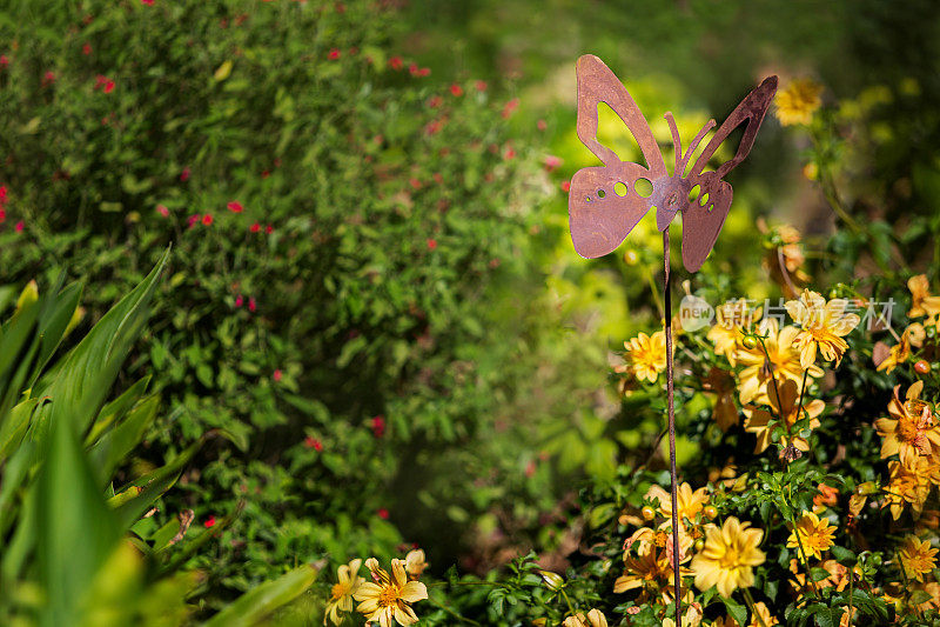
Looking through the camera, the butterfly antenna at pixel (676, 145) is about 44.6 in away.
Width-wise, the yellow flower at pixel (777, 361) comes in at 3.9 in.
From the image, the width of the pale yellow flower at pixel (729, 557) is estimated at 3.3 in.
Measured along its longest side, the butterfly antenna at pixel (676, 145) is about 2.7 in.
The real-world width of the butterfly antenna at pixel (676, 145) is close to 0.4 in.
